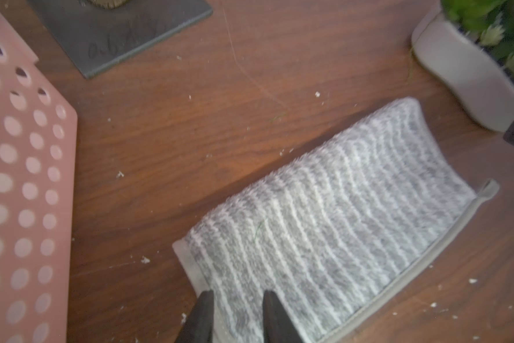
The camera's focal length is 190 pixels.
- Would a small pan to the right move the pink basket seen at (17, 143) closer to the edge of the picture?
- Yes
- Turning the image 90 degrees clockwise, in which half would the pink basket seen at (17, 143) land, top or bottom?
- Top
